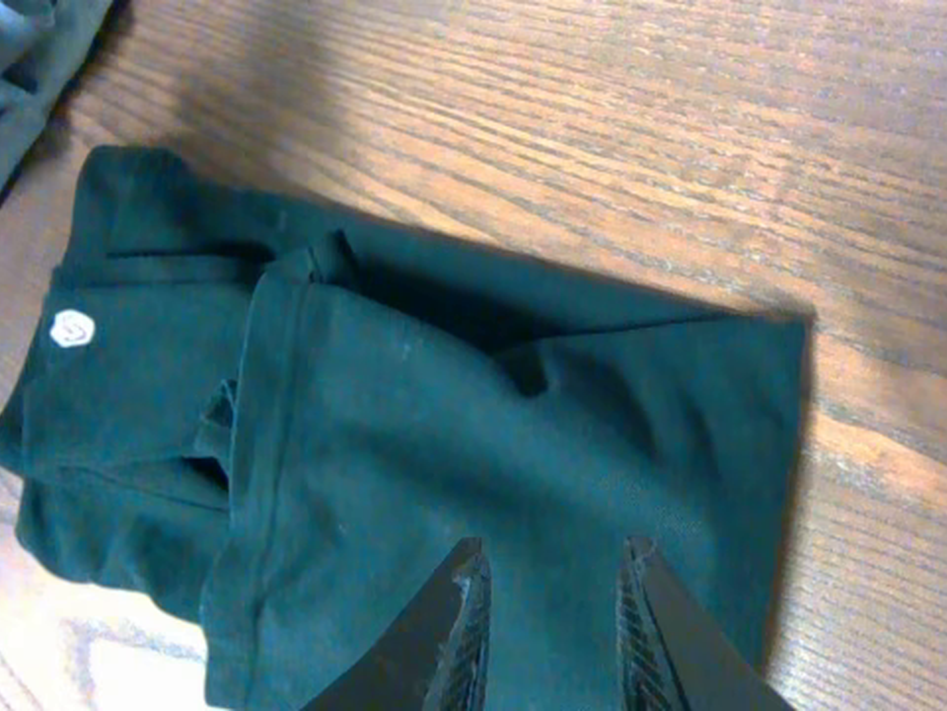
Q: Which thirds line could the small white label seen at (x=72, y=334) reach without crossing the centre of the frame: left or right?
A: left
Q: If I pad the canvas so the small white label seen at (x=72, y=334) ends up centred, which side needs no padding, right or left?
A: right
